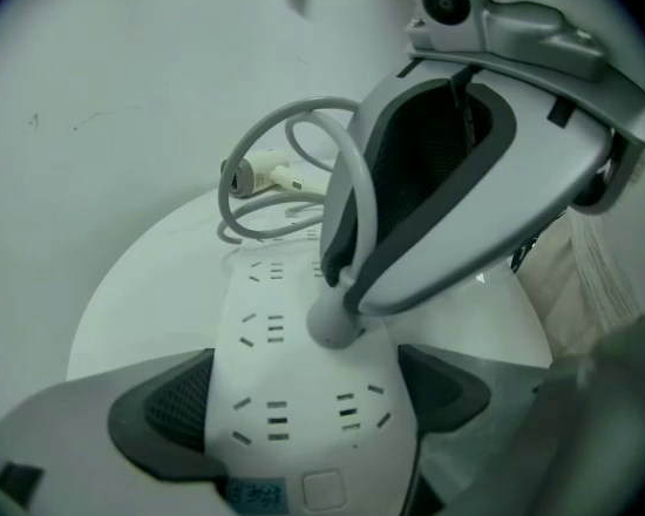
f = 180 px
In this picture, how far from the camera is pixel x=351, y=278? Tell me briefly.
0.061 metres, roughly.
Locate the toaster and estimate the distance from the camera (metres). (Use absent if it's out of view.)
absent
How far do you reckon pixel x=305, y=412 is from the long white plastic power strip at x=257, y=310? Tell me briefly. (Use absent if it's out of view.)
Approximately 0.058 metres.
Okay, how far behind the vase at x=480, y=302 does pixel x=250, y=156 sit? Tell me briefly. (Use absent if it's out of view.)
absent
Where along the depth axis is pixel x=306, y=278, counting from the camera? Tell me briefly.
0.111 metres.
